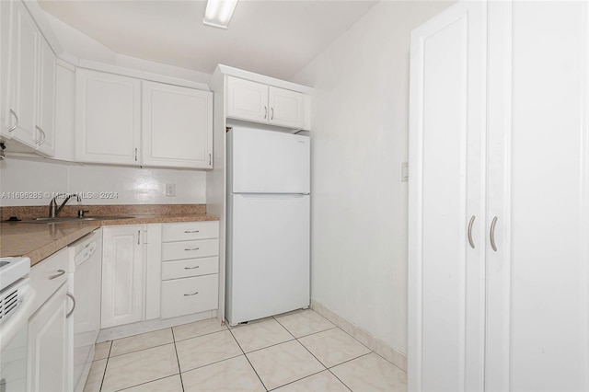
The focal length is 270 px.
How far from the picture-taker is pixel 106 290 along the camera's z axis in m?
2.09

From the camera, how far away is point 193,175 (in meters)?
2.98

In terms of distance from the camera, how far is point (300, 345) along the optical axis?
2041 mm

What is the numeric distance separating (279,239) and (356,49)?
174 centimetres

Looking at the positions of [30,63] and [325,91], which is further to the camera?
[325,91]

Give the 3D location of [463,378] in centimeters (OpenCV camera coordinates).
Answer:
(70, 76, 113)

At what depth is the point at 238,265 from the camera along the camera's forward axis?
2338 mm

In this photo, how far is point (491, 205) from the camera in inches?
42.1

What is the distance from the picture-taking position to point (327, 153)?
2529 mm

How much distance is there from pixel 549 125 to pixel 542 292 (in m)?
0.57

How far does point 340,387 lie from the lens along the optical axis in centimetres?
159

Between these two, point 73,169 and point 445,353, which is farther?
point 73,169

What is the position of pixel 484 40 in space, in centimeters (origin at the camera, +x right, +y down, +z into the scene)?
(76, -62, 109)

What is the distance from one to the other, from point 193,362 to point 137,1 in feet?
8.29

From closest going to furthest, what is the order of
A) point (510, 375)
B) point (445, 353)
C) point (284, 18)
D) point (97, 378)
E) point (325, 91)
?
point (510, 375) < point (445, 353) < point (97, 378) < point (284, 18) < point (325, 91)

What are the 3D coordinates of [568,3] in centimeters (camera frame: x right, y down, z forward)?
(90, -63, 89)

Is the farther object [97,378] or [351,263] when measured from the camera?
[351,263]

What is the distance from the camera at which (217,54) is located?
104 inches

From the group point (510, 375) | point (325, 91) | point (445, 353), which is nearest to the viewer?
point (510, 375)

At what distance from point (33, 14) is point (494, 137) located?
8.30ft

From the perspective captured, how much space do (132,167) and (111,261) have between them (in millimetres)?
1013

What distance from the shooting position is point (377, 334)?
6.42 ft

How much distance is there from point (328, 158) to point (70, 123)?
85.9 inches
